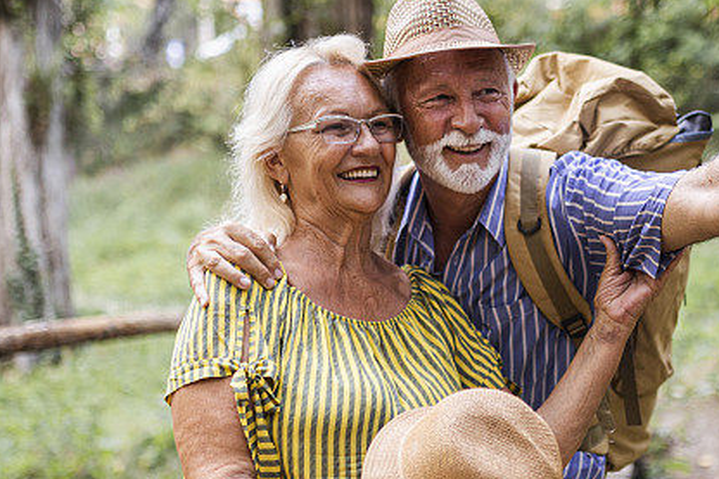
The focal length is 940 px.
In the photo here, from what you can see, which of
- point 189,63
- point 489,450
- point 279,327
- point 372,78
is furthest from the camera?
point 189,63

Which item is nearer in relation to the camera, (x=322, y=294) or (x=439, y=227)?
(x=322, y=294)

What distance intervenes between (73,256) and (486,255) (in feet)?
53.2

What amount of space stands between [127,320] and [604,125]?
12.4ft

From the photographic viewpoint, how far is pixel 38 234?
993 cm

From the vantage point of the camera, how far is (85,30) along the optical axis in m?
10.7

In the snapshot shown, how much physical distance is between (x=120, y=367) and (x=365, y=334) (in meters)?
7.77

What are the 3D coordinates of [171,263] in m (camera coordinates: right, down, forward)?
(-3.10, 0.42, 15.93)

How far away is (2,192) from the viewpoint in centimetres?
984

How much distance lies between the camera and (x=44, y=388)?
27.6ft

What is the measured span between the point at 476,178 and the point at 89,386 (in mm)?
7213

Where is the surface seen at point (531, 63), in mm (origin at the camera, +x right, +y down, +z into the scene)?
(468, -477, 2560)

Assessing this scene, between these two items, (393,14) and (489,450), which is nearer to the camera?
(489,450)

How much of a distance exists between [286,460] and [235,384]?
17 centimetres

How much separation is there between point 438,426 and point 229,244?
617 mm

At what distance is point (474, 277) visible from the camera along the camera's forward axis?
210 centimetres

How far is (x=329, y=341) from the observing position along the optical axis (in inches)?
69.4

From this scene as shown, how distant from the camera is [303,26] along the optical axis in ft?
15.3

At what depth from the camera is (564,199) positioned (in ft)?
6.53

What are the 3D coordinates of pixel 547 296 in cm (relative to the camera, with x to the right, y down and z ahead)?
(41, 12, 203)

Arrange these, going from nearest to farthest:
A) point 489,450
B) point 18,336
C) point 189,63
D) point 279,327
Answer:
1. point 489,450
2. point 279,327
3. point 18,336
4. point 189,63

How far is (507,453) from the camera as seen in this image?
4.60ft

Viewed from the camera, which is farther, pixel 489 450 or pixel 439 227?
pixel 439 227
